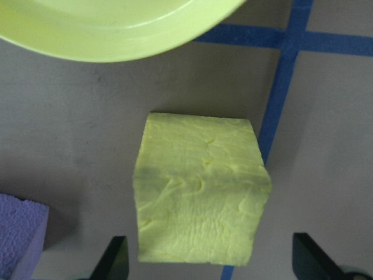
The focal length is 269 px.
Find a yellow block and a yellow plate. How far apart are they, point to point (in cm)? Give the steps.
Yellow block: at (201, 199), depth ≈ 12.2 cm
Yellow plate: at (117, 23), depth ≈ 12.9 cm
Gap across the image ≈ 9.1 cm
Depth gap = 12.9 - 12.2 = 0.7 cm
Straight-line distance = sqrt(gap across the image^2 + depth gap^2) = sqrt(9.1^2 + 0.7^2) = 9.1 cm
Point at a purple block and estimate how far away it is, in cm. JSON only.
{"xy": [20, 234], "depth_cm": 18.0}
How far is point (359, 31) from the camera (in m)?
0.14
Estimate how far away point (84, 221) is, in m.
0.21
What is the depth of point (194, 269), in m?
0.25
